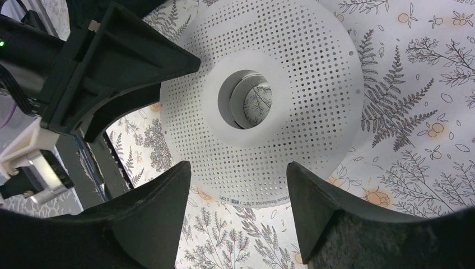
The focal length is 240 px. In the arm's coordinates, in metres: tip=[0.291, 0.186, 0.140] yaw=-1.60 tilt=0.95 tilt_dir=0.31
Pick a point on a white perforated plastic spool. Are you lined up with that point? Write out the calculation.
White perforated plastic spool: pixel (285, 36)
Spot straight below the gripper: (272, 158)
Error right in the picture ≈ 0.013 m
Error up in the picture ≈ 0.103 m
Picture right, in the arm's axes = (cos(yaw), sin(yaw)) = (cos(-1.60), sin(-1.60)) = (-0.029, -1.000)
Picture up, in the arm's axes = (-sin(yaw), cos(yaw)) = (1.000, -0.029)
Move = error right · picture right + error up · picture up = 0.013 · (-0.029, -1.000) + 0.103 · (1.000, -0.029) = (0.103, -0.016) m
New position = tip + move = (0.291, 0.186) + (0.103, -0.016) = (0.394, 0.170) m
Distance to move = √(0.103² + (-0.016)²) = 0.104 m
Lined up (within 0.02 m)? 0.104 ≥ 0.02, so no
